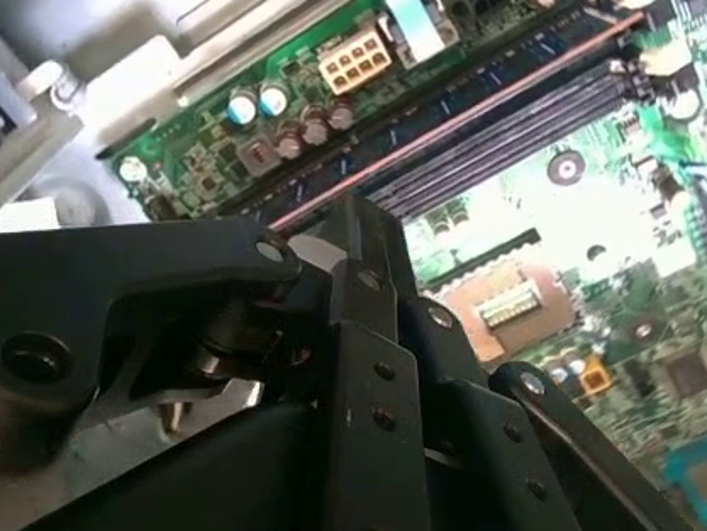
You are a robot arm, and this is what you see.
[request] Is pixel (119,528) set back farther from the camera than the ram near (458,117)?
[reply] No
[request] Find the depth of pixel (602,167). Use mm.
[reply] The camera is 217mm from pixel (602,167).
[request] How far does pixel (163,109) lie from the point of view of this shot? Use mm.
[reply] Pixel (163,109) sits about 211mm away.
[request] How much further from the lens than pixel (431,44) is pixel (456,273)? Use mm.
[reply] It's 61mm farther away.
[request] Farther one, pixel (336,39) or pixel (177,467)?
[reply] That's pixel (336,39).
